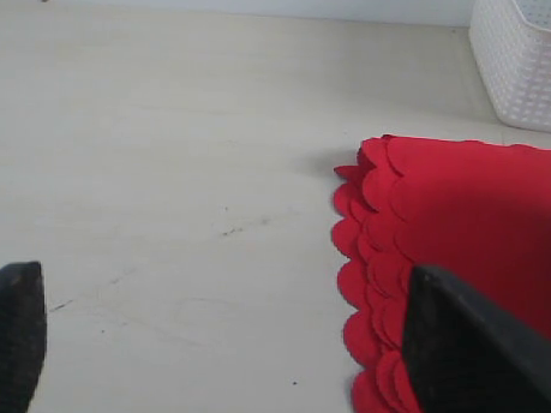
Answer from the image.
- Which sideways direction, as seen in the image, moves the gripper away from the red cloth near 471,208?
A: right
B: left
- B
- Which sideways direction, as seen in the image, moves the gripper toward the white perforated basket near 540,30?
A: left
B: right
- B
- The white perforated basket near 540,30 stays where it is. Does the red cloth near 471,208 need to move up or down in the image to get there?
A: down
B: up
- B
